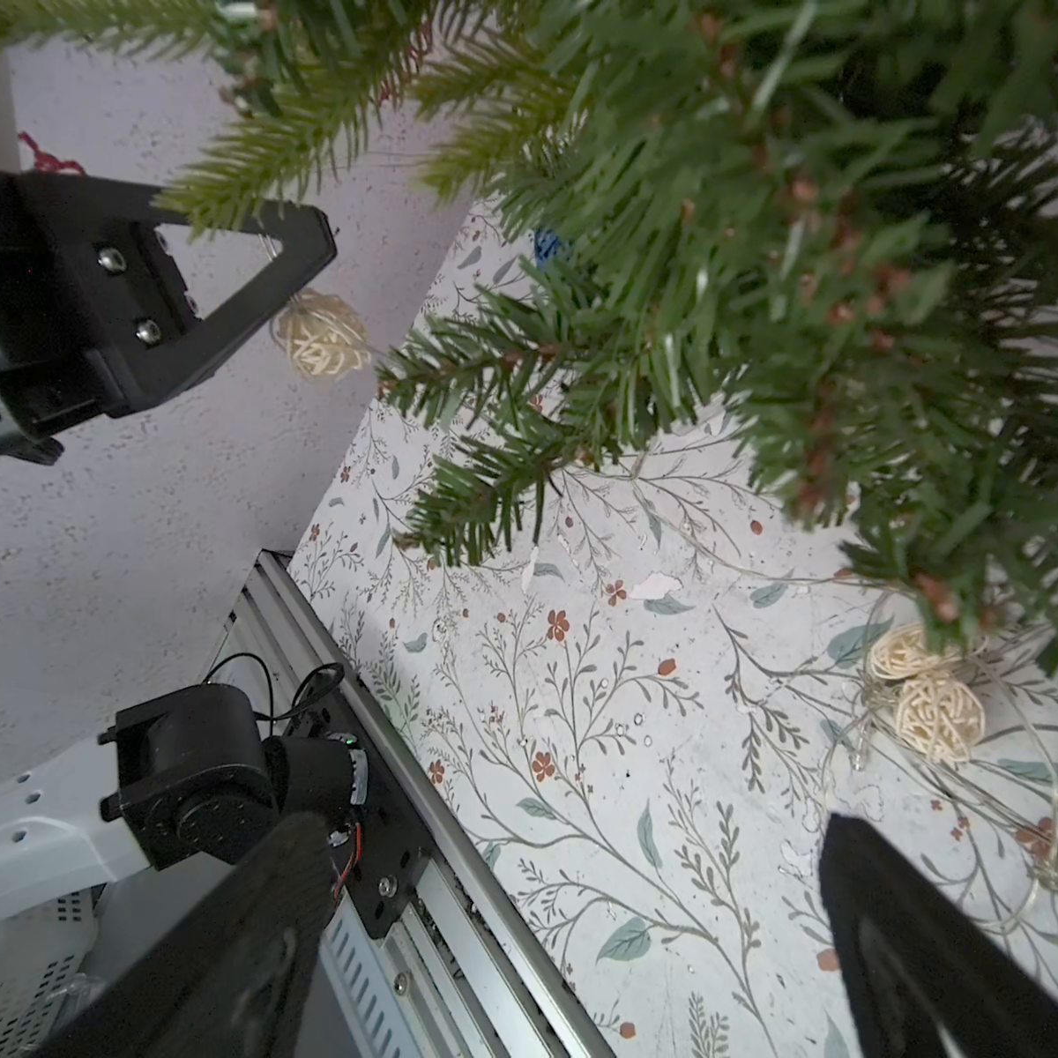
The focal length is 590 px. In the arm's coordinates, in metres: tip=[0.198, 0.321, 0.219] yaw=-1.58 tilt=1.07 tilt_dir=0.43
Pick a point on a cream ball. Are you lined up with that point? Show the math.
Cream ball: pixel (321, 343)
Spot straight below the gripper: (894, 841)
Error right in the image ≈ -0.104 m
Error up in the image ≈ 0.146 m
Image right, in the arm's axes = (cos(yaw), sin(yaw)) = (cos(-1.58), sin(-1.58)) = (-0.009, -1.000)
Image up, in the arm's axes = (-sin(yaw), cos(yaw)) = (1.000, -0.009)
Move = error right × image right + error up × image up = -0.104 × (-0.009, -1.000) + 0.146 × (1.000, -0.009) = (0.147, 0.103) m
Target = tip + move = (0.198, 0.321) + (0.147, 0.103) = (0.345, 0.424) m
Distance to move = √(0.147² + 0.103²) = 0.179 m
Lined up (within 0.02 m)? 0.179 ≥ 0.02, so no
